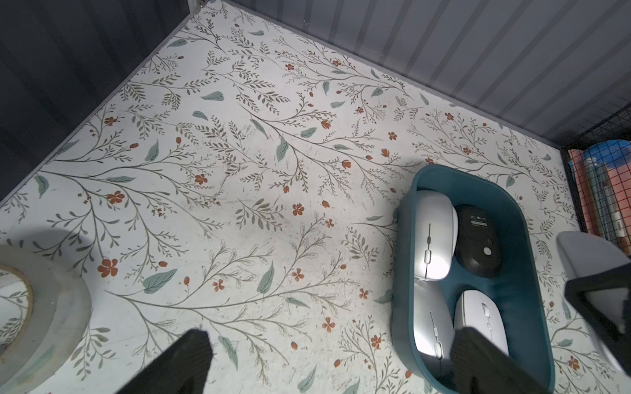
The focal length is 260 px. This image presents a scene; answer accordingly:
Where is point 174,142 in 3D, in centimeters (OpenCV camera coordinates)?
(-18.5, -6.8, 35.0)

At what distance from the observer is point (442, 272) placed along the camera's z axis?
29.8 cm

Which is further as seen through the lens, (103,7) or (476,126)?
(476,126)

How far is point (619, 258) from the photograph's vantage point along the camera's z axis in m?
0.208

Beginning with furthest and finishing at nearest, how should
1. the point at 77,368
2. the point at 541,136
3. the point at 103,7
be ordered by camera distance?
the point at 541,136, the point at 103,7, the point at 77,368

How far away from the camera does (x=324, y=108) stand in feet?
1.407

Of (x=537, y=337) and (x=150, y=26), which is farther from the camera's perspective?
(x=150, y=26)

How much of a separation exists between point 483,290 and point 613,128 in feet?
1.373

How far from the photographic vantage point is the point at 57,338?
224 millimetres

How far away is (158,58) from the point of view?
0.403 m

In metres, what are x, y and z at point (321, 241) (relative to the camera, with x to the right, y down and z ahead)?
(0.009, 0.053, 0.331)

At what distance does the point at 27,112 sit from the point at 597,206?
838 mm

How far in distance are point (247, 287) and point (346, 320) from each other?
0.387ft

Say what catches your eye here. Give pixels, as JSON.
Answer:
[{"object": "tape roll", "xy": [11, 315]}]

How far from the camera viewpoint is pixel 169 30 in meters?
0.481

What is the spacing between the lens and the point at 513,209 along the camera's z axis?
33.9cm

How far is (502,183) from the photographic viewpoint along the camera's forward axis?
17.32 inches

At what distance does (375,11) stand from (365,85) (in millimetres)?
124
